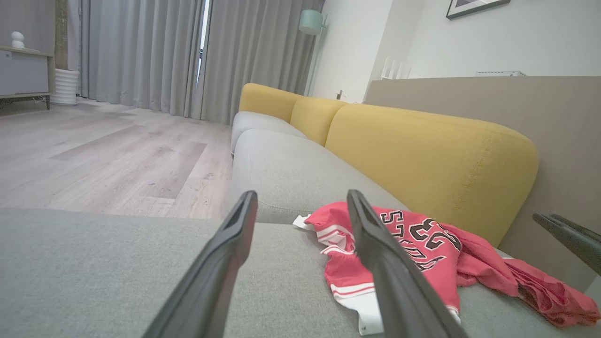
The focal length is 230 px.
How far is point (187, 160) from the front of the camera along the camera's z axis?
163.7 cm

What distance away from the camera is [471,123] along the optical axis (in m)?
0.734

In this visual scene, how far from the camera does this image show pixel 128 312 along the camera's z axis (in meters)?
0.196

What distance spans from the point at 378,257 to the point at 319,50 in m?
3.495

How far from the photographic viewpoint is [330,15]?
285.6 cm

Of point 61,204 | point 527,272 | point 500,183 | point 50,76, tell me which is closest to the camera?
point 527,272

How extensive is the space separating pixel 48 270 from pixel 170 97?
11.283 feet

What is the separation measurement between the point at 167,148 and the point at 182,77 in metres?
1.756

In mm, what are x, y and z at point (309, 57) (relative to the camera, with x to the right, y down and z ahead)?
(129, -1798, 3366)

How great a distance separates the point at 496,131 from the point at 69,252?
0.973 metres

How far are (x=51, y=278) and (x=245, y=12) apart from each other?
142.97 inches

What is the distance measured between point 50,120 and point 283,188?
7.428ft

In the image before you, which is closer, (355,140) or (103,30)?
(355,140)

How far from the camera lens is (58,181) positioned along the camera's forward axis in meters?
0.993

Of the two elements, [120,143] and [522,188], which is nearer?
[522,188]

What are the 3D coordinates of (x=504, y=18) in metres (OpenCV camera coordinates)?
(1.065, -0.847, 1.134)

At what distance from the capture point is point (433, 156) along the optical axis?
2.578 feet

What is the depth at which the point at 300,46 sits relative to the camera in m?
3.280

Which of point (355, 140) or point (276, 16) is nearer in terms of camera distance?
point (355, 140)

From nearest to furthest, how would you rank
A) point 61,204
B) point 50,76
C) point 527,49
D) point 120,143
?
1. point 61,204
2. point 527,49
3. point 120,143
4. point 50,76

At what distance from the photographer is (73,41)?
2462 mm

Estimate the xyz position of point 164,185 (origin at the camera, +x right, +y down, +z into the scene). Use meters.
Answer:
(-0.729, 0.033, 1.212)

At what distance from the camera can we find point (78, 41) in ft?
8.414
